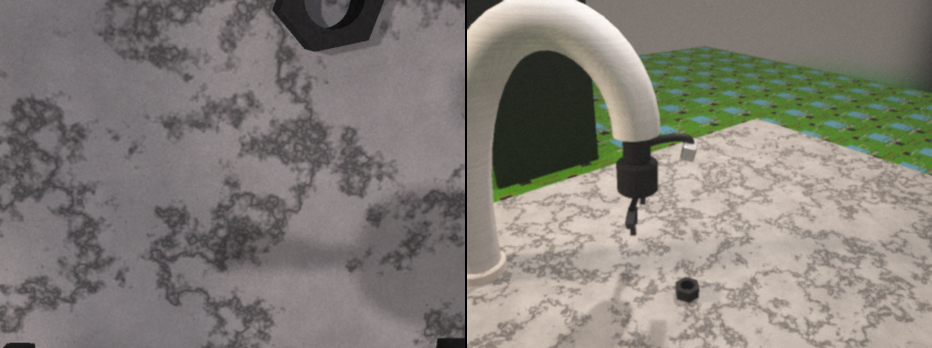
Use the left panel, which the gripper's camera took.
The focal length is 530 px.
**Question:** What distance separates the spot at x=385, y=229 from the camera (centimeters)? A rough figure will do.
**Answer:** 26 centimeters

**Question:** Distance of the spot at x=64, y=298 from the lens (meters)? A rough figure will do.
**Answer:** 0.26 meters

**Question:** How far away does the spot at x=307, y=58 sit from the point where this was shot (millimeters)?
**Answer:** 235 millimeters

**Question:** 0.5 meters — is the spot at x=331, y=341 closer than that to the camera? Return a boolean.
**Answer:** true

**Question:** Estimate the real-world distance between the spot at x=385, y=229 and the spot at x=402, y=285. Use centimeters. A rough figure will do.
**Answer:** 3 centimeters

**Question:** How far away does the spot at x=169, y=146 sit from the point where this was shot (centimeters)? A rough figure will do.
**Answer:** 24 centimeters

